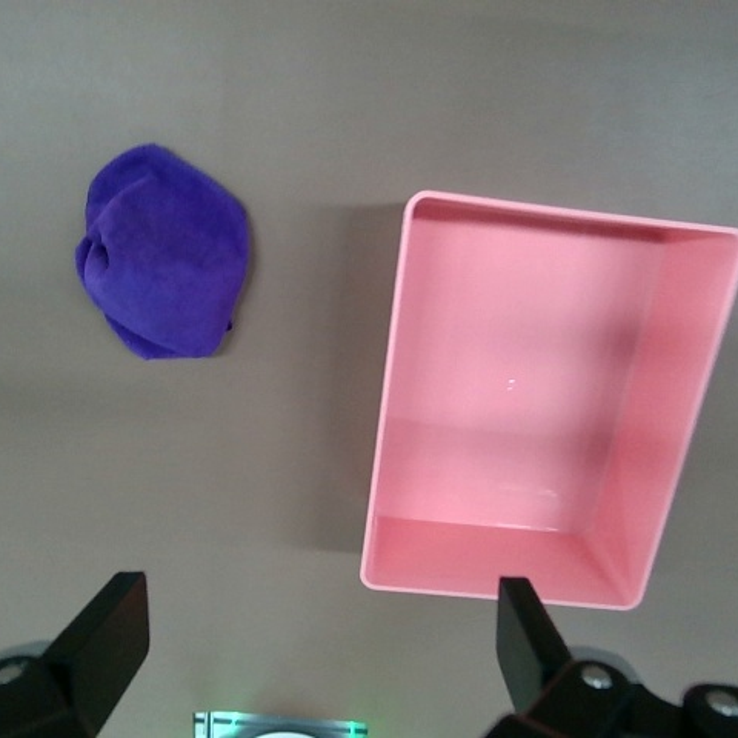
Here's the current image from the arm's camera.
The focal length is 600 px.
1. Is the cloth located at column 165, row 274 within a radius of 10 cm around the gripper fingertips? Return a boolean.
false
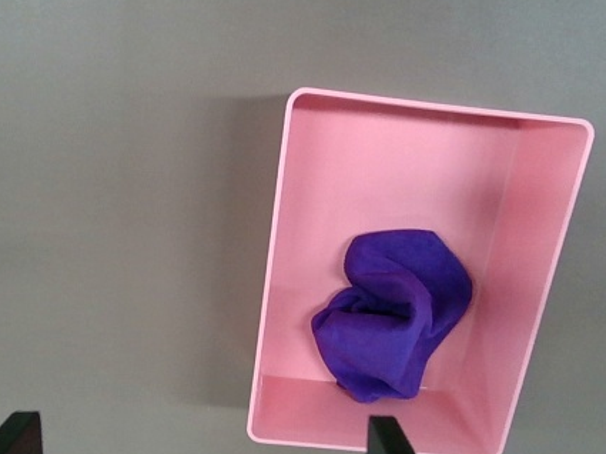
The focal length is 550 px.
2. Is the cloth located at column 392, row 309 within a radius of 20 cm around the gripper fingertips? Return a boolean.
false
